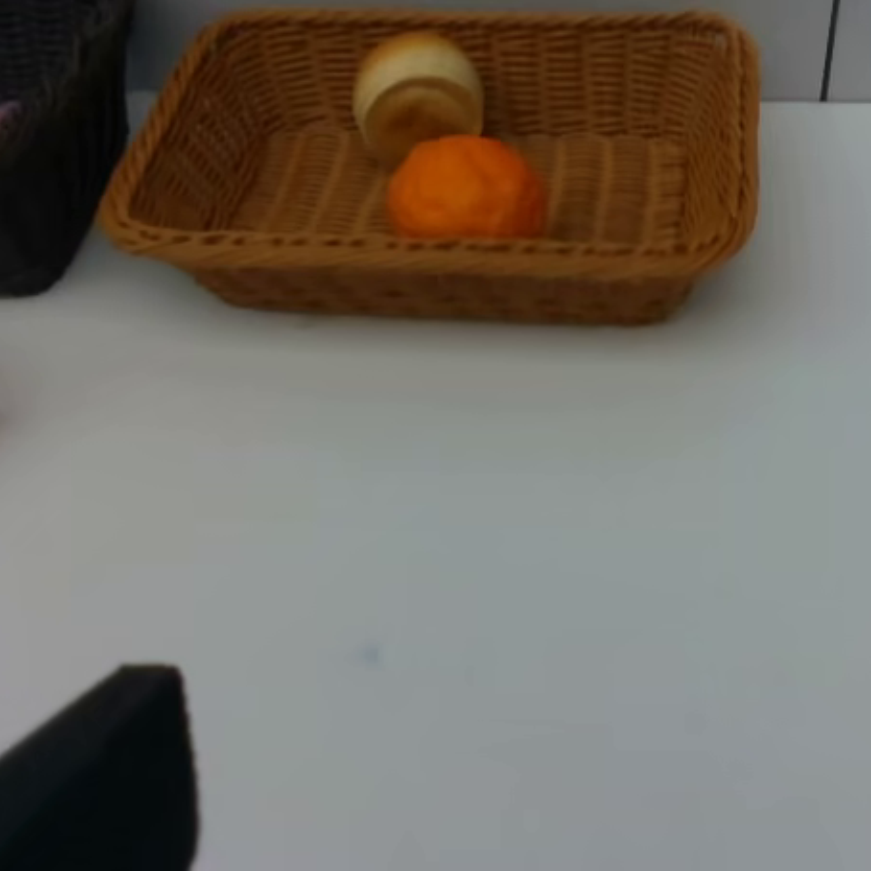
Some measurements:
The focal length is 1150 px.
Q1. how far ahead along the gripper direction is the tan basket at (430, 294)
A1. approx. 42.1 cm

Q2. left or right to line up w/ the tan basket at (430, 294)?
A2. left

